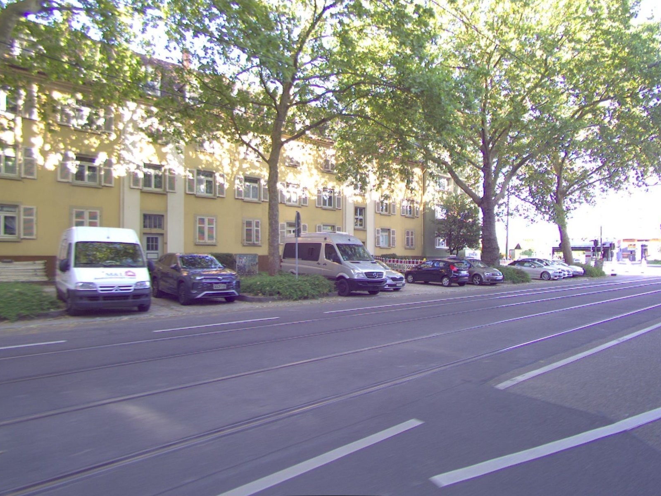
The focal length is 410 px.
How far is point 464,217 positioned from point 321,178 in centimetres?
1448

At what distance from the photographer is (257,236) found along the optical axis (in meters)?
29.1

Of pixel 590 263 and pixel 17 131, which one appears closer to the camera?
pixel 17 131

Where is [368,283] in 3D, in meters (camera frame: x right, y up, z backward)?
(1.49, -1.35, -15.96)

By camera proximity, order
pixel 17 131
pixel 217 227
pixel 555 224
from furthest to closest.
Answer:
pixel 555 224, pixel 217 227, pixel 17 131

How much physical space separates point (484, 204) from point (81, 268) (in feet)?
77.4

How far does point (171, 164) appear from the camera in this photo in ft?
82.5

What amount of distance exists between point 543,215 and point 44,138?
1450 inches

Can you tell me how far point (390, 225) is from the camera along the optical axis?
125ft

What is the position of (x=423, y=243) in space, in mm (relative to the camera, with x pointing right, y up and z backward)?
(9290, 407, -40557)

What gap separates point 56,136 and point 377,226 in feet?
80.0

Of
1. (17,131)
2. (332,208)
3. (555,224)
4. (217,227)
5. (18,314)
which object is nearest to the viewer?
(18,314)

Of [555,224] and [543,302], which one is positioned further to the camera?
[555,224]

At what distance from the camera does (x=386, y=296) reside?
47.5ft

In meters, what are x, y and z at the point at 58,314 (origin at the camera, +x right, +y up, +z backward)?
(-6.79, -1.59, -10.25)

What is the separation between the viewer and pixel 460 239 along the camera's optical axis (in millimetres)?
38466

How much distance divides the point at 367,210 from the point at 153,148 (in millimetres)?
18083

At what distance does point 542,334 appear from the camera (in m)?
7.56

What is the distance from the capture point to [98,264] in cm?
1083

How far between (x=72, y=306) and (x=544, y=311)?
39.7 ft

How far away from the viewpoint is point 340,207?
34.1 metres

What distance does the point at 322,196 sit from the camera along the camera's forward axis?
3366 cm

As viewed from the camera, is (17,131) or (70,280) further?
(17,131)
